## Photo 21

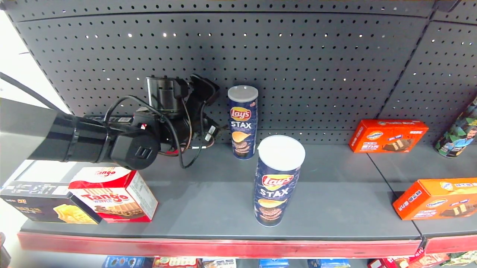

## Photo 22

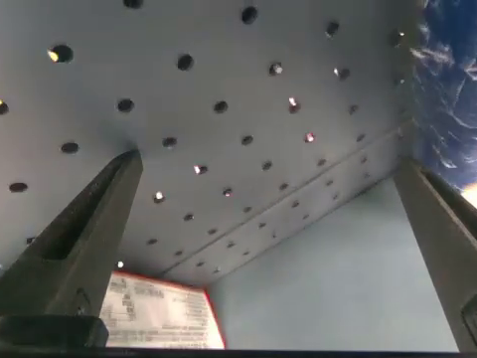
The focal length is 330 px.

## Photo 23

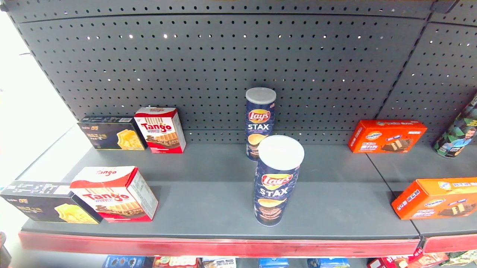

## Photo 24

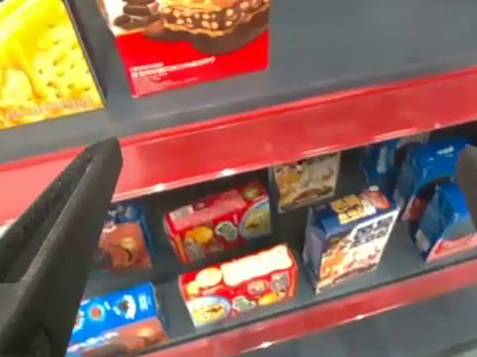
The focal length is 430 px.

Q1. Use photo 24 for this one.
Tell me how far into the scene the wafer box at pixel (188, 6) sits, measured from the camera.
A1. 25.3 centimetres

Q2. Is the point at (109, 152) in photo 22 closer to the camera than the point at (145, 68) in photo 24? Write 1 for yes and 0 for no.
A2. 1

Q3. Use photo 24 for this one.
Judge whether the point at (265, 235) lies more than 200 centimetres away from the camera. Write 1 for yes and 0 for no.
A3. 0

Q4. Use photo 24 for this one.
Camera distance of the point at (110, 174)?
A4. 12.3 centimetres

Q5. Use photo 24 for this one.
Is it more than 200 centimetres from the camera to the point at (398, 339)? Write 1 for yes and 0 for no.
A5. 0

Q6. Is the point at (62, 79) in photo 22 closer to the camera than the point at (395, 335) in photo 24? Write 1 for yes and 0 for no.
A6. 1

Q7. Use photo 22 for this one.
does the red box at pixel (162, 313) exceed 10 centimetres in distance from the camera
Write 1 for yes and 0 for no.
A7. 1

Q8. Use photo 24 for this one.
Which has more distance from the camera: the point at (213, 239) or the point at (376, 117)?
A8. The point at (213, 239)

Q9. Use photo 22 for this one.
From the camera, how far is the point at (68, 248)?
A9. 8.7 centimetres

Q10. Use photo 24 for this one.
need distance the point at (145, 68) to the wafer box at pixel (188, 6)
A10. 4.8 centimetres

